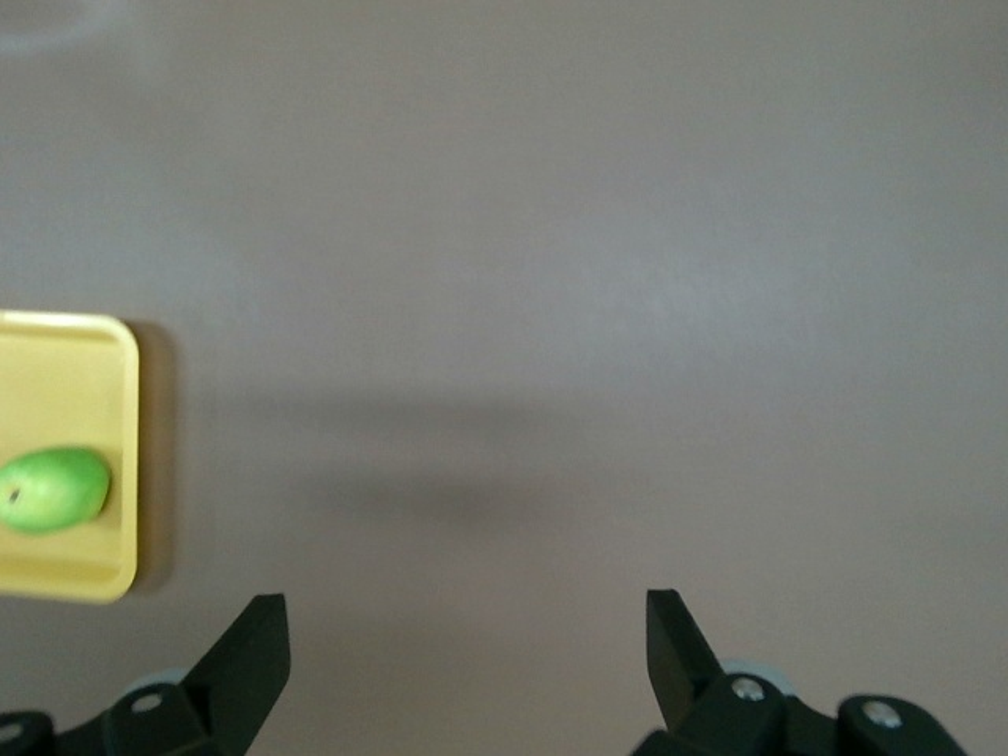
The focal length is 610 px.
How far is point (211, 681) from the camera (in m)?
0.113
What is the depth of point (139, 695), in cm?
10.4
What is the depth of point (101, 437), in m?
0.576
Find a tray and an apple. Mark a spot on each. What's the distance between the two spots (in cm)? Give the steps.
Tray: pixel (123, 410), depth ≈ 54.0 cm
Apple: pixel (54, 489), depth ≈ 51.8 cm
Offset across the image ≈ 8.1 cm
Depth offset = 54.0 − 51.8 = 2.2 cm
Total distance = √(offset across the image² + depth offset²) = √(8.1² + 2.2²) = 8.4 cm
